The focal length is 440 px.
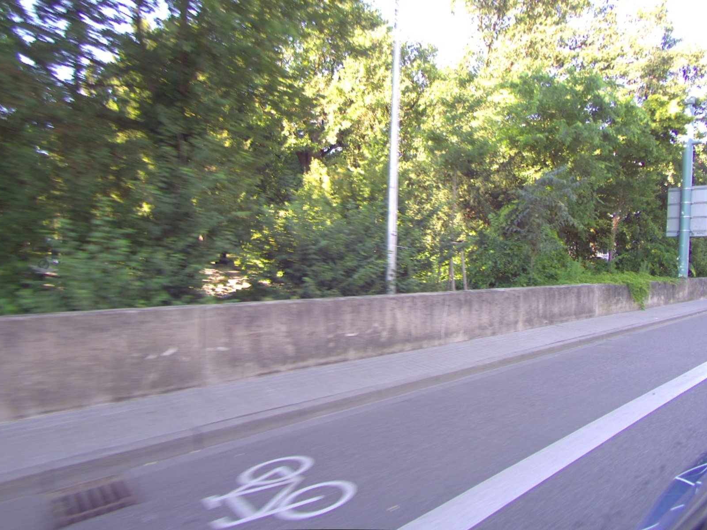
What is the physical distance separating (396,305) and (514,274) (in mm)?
7804

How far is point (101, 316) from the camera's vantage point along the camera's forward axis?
3847mm

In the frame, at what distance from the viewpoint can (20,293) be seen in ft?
14.6

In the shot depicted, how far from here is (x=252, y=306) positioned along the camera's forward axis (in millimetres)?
4810

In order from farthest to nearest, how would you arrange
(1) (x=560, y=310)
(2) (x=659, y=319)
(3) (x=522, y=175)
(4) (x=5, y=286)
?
(3) (x=522, y=175), (2) (x=659, y=319), (1) (x=560, y=310), (4) (x=5, y=286)

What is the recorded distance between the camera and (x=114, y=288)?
13.6 ft

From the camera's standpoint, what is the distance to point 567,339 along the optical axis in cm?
777

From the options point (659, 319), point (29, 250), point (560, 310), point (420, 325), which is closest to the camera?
point (29, 250)

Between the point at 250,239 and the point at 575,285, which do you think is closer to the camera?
the point at 250,239

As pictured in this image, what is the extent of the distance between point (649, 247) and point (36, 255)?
71.9 feet

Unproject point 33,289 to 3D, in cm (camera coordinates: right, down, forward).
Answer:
(-336, 25, 448)

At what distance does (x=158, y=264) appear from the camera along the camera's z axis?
16.0 feet

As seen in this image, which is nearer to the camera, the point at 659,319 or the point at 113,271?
the point at 113,271

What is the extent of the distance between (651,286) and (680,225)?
6.75 m

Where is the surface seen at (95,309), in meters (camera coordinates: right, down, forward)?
(-2.39, 0.40, 3.98)

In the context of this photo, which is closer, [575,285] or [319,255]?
[319,255]

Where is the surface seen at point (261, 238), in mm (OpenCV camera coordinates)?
(-1298, -361, 6136)

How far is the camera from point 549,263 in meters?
13.4

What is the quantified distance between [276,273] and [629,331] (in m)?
7.52

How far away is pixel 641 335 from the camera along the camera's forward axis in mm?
8869

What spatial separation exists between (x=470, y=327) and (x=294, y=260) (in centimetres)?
324

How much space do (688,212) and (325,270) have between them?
56.9 feet

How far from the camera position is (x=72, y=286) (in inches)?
155
